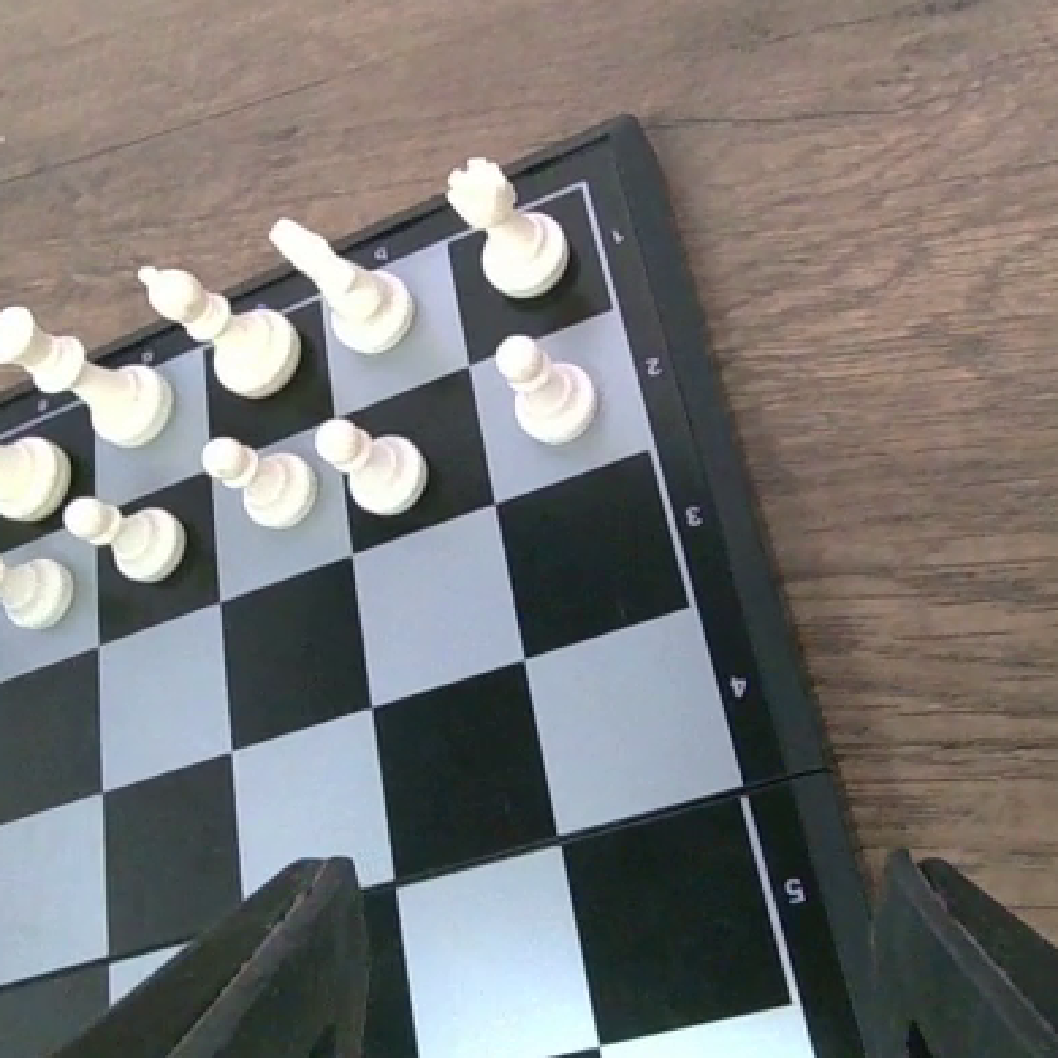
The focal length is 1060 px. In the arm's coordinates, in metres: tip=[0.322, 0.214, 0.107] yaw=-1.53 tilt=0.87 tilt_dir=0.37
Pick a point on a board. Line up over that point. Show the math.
Board: at (516, 693)
Going straight down, the gripper lands at: (789, 936)
Error right in the image ~ -0.046 m
Error up in the image ~ 0.041 m
Image right, in the arm's axes = (cos(yaw), sin(yaw)) = (cos(-1.53), sin(-1.53)) = (0.041, -0.999)
Image up, in the arm's axes = (-sin(yaw), cos(yaw)) = (0.999, 0.041)
Move = error right * image right + error up * image up = -0.046 * (0.041, -0.999) + 0.041 * (0.999, 0.041) = (0.039, 0.048) m
Target = tip + move = (0.322, 0.214) + (0.039, 0.048) = (0.361, 0.262) m
Length of the move = sqrt(0.039**2 + 0.048**2) = 0.062 m
Lined up already (within 0.02 m)? 0.062 >= 0.02, so no
